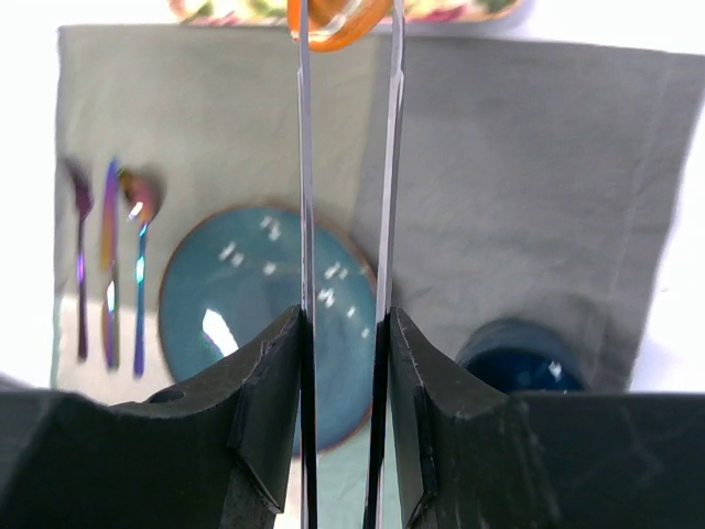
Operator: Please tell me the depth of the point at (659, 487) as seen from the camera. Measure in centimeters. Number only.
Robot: 2.9
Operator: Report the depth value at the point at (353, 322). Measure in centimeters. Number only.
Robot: 33.9
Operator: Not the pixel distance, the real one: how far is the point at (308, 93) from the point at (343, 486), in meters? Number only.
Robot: 0.328
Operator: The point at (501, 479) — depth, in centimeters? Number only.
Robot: 3.2
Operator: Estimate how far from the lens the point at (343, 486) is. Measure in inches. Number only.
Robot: 14.6
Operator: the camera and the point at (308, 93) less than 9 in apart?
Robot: No.
